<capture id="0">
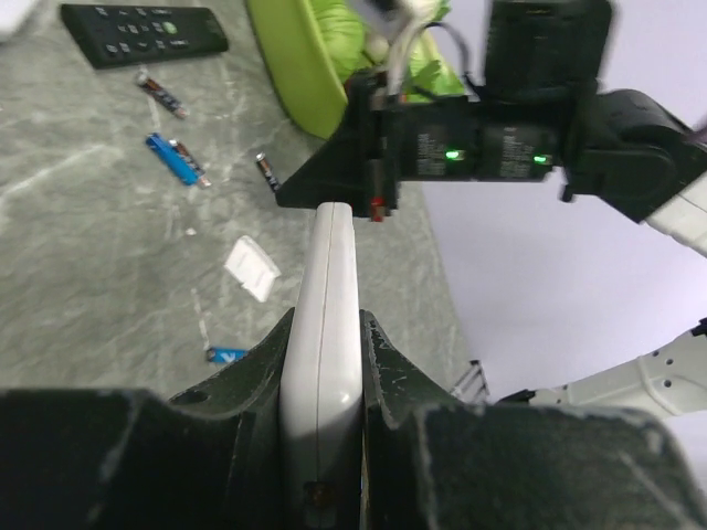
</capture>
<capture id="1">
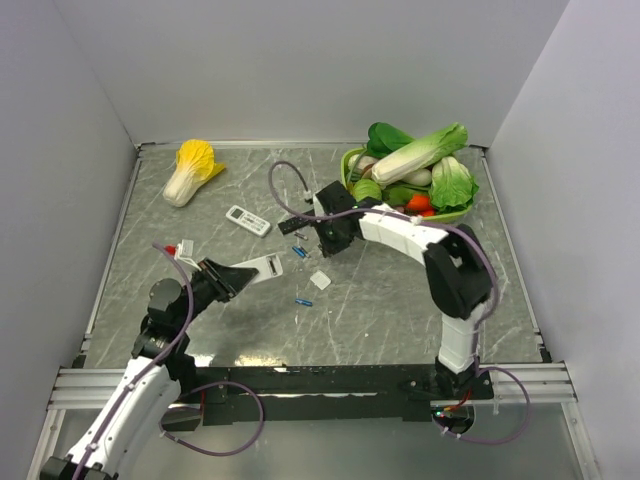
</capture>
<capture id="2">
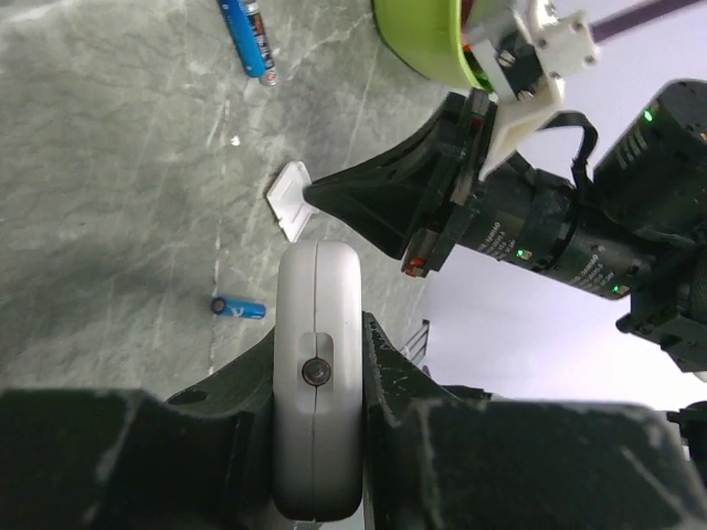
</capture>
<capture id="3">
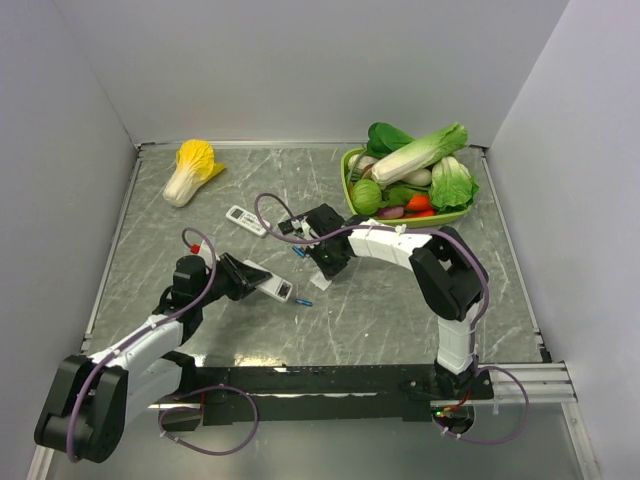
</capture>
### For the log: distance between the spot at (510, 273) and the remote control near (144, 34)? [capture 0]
Approximately 0.698 m.

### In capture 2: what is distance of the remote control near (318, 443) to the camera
Approximately 0.074 m.

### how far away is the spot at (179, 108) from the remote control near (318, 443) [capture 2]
Approximately 0.176 m.

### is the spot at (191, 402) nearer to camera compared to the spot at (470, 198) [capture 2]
Yes.

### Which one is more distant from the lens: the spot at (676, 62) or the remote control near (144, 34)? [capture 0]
The spot at (676, 62).

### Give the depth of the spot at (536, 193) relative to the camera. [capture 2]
Approximately 0.237 m.

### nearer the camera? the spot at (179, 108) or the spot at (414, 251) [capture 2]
The spot at (179, 108).

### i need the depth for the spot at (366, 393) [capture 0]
Approximately 0.082 m.

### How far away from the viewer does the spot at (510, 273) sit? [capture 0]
Approximately 0.812 m.

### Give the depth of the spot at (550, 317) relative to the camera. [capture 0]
Approximately 0.787 m.

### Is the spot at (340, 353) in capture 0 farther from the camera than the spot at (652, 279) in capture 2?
No.

